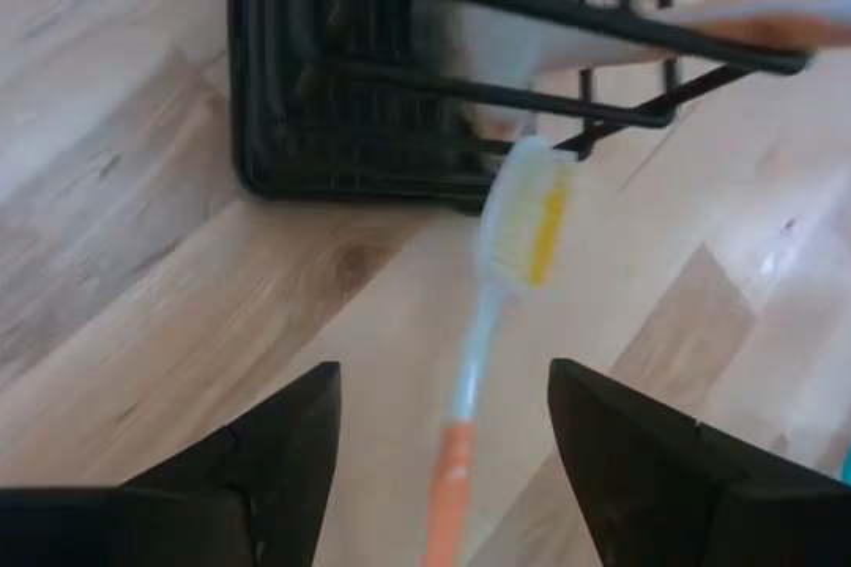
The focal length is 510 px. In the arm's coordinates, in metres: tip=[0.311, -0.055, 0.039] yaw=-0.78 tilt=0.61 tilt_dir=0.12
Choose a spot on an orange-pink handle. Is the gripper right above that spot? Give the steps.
Orange-pink handle: at (453, 474)
Where the gripper would land: (373, 369)
Gap right in the image ≈ 0.027 m
Gap up in the image ≈ -0.034 m
Image right, in the arm's axes = (cos(yaw), sin(yaw)) = (cos(-0.78), sin(-0.78)) = (0.711, -0.703)
Image up, in the arm's axes = (-sin(yaw), cos(yaw)) = (0.703, 0.711)
Move = gap right × image right + gap up × image up = 0.027 × (0.711, -0.703) + (-0.034) × (0.703, 0.711) = (-0.005, -0.043) m
New position = tip + move = (0.311, -0.055) + (-0.005, -0.043) = (0.306, -0.098) m
Length of the move = √((-0.005)² + (-0.043)²) = 0.043 m
Lined up (within 0.02 m)? 0.043 ≥ 0.02, so no
